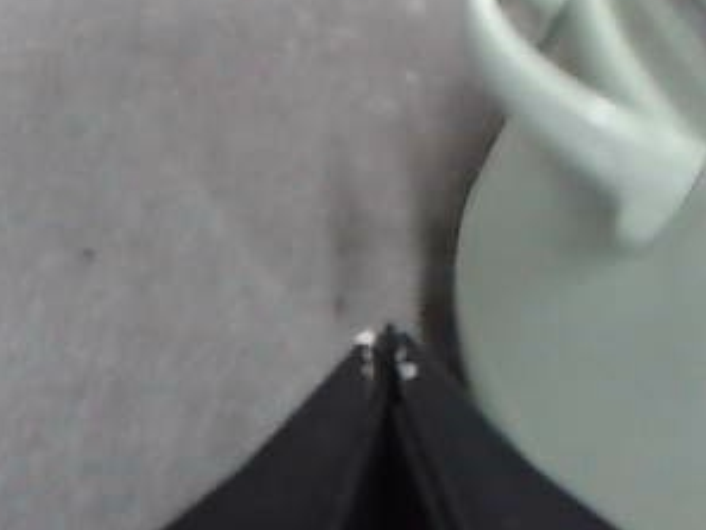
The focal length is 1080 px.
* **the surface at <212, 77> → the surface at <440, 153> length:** 88 mm
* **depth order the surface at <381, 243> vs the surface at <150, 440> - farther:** the surface at <381, 243>
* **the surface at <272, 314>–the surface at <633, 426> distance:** 119 mm
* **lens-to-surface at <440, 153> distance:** 394 mm
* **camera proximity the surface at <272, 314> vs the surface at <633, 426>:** the surface at <633, 426>
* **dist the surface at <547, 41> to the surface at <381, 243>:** 112 mm
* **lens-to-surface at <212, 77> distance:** 389 mm
